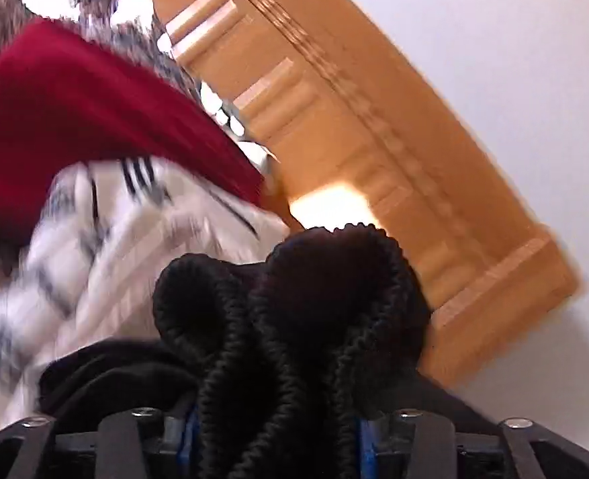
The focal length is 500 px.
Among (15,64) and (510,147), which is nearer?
(15,64)

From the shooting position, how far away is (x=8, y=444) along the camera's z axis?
0.077 metres

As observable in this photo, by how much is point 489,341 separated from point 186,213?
0.502m

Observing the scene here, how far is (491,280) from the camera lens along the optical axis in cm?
65.4

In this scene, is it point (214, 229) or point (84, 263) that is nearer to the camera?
point (84, 263)

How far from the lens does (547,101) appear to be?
31.29 inches

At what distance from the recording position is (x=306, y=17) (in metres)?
0.725

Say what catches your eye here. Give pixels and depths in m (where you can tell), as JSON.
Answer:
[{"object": "dark red cloth", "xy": [56, 131], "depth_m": 0.336}, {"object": "wooden headboard", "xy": [338, 76], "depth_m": 0.720}, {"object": "black garment", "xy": [291, 318]}]

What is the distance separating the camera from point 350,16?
2.324 ft

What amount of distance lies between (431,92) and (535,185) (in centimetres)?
30.3

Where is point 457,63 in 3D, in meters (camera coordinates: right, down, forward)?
(0.290, -0.315, 0.822)

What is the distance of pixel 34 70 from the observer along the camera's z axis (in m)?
0.337

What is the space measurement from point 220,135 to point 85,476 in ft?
1.367

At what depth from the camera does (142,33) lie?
1.579ft

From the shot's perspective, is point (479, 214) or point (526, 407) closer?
point (479, 214)

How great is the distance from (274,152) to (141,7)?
29.6 cm

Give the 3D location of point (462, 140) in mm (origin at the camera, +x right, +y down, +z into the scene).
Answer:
(243, -145, 690)

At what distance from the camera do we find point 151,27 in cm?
49.9
